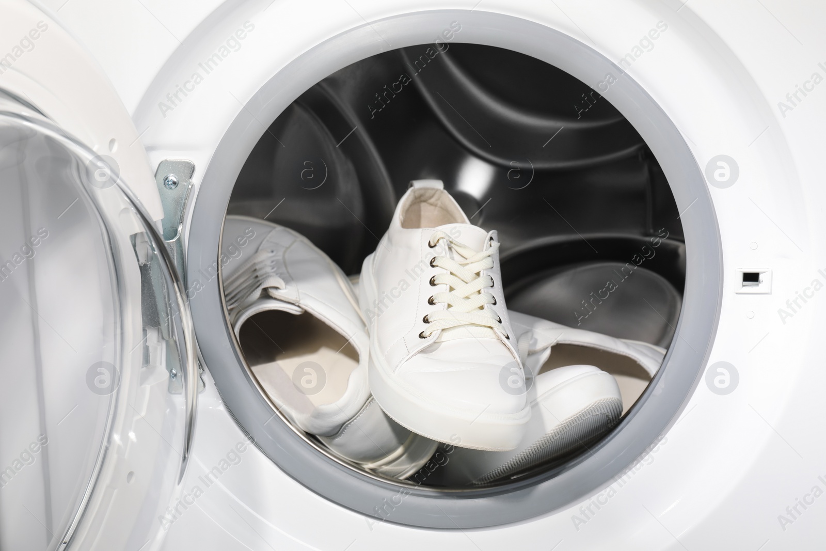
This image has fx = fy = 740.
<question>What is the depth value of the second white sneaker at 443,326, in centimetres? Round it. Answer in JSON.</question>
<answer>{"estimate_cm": 49}</answer>
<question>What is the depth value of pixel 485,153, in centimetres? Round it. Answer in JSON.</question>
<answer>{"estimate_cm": 72}</answer>
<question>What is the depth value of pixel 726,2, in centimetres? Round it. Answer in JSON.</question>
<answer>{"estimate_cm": 41}</answer>
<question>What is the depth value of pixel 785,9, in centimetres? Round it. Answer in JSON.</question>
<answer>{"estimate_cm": 42}</answer>
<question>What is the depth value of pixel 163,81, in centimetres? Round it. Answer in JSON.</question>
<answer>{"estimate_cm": 43}</answer>
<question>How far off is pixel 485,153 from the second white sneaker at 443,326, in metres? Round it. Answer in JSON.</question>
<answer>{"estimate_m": 0.28}</answer>
